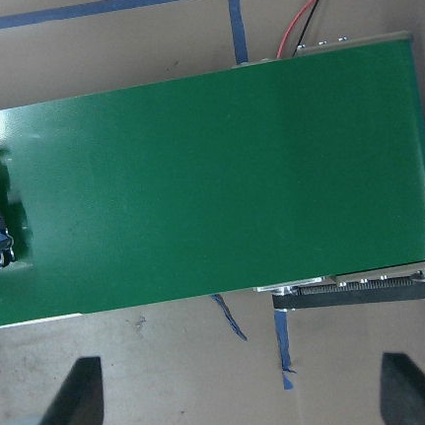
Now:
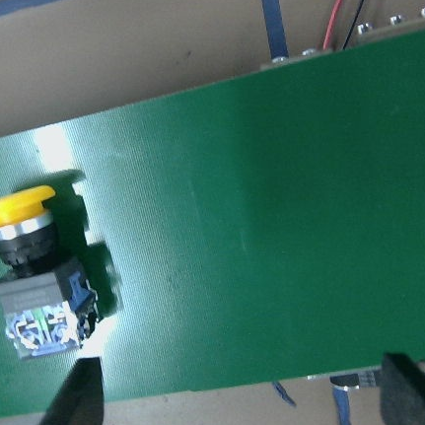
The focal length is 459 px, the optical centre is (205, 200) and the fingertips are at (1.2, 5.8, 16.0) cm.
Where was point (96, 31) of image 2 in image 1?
[104, 41]
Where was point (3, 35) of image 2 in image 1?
[30, 39]
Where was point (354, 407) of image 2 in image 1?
[291, 339]
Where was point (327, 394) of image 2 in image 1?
[271, 326]
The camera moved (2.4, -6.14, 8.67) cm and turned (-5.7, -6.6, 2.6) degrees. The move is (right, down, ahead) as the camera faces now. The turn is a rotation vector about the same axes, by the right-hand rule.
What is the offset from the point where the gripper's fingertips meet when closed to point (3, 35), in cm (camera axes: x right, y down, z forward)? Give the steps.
Match in image 1: (30, 39)
Lens distortion: small
Corrected for the turn = (30, 39) rotated by (5.7, 6.6, -2.6) degrees = (75, 0)
Parallax in x = 75 − 3 = 72 px
Pixels from centre = 75 − 205 = -130 px
Depth = (focal length × move right − pixels from centre × move ahead) / parallax = (459 × 2.4 − (-130) × 8.67) / 72 = (1101.6 − (-1127.1)) / 72 = 2228.7 / 72 = 31.0 cm
Right of the camera = (x − centre x) × depth / focal length = (3 − 205) × 31.0 / 459 = -13.6 cm
Down from the camera = (y − centre y) × depth / focal length = (35 − 200) × 31.0 / 459 = -11.1 cm
From the fingertips = (right, down, depth) − fingertips = (-13.6, -11.1, 31.0) − (1.2, 5.8, 16.0) = (-14.8, -16.9, 15.0) cm
Would closing now pinch that exact spot? no
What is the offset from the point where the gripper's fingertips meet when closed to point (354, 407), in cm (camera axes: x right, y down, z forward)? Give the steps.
Match in image 1: (291, 339)
Lens distortion: small
Corrected for the turn = (291, 339) rotated by (5.7, 6.6, -2.6) degrees = (350, 288)
Parallax in y = 288 − 407 = -119 px
Pixels from centre = 288 − 200 = 88 px
Depth = (focal length × move down − pixels from centre × move ahead) / parallax = (459 × (-6.14) − 88 × 8.67) / (-119) = (-2818.26 − 762.96) / (-119) = -3581.22 / (-119) = 30.1 cm
Right of the camera = (x − centre x) × depth / focal length = (354 − 205) × 30.1 / 459 = 9.8 cm
Down from the camera = (y − centre y) × depth / focal length = (407 − 200) × 30.1 / 459 = 13.6 cm
From the fingertips = (right, down, depth) − fingertips = (9.8, 13.6, 30.1) − (1.2, 5.8, 16.0) = (8.6, 7.8, 14.1) cm
Would closing now pinch that exact spot? no
